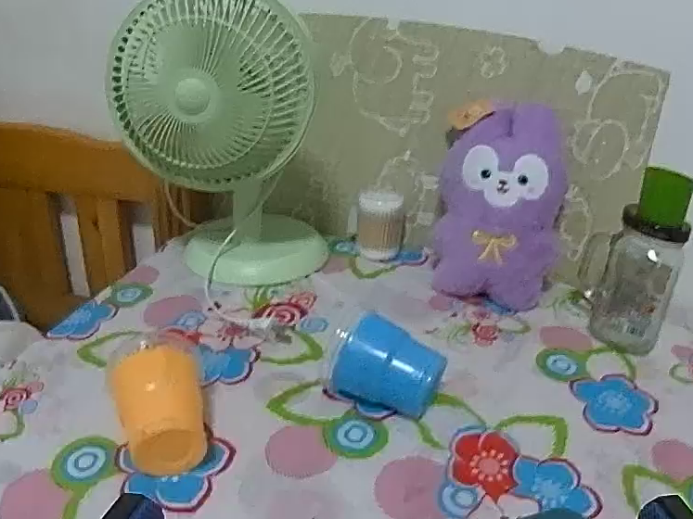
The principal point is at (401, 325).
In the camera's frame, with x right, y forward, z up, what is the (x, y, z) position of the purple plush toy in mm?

[109, 572, 163]

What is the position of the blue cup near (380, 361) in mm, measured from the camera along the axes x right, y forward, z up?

[-14, 421, -17]

